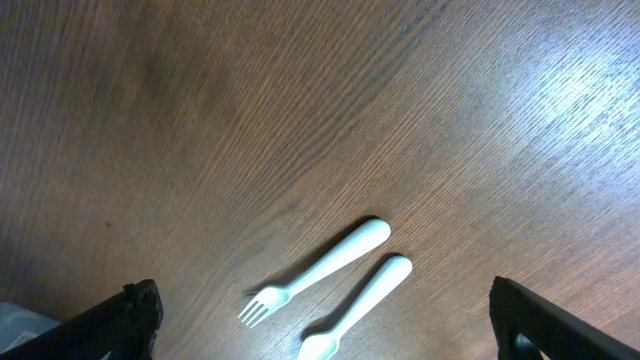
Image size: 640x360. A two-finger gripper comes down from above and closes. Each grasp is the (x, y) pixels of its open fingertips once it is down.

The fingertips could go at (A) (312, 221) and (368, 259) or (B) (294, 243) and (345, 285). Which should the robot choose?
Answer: B

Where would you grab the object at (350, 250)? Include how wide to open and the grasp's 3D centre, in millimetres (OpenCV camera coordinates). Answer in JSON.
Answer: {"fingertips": [[293, 261], [321, 285]], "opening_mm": 35, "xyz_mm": [-8, 80, 275]}

